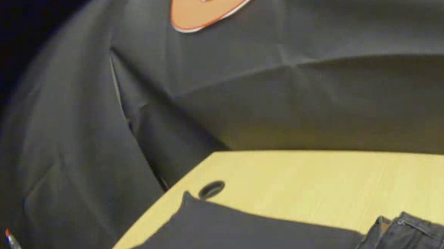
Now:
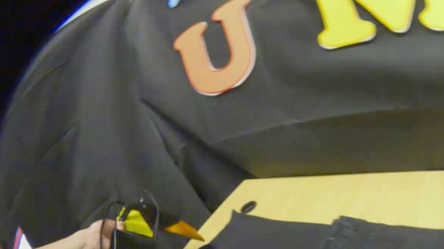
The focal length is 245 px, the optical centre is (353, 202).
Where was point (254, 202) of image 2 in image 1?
[221, 183]
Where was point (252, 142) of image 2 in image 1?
[231, 93]
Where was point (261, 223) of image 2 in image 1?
[228, 217]
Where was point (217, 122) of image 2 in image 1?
[189, 66]
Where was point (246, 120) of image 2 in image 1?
[229, 60]
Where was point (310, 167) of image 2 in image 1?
[313, 137]
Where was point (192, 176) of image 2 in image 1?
[148, 145]
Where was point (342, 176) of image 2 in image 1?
[362, 154]
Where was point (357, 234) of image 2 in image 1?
out of view
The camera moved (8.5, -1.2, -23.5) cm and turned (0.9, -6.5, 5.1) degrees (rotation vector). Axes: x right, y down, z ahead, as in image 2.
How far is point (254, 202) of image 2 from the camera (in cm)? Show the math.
Match in image 1: (221, 183)
Lens distortion: too large to triangulate
Depth by eye ~ 65.8 cm
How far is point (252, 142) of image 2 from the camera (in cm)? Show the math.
Match in image 1: (231, 93)
Lens distortion: too large to triangulate
Depth by eye ~ 64.3 cm
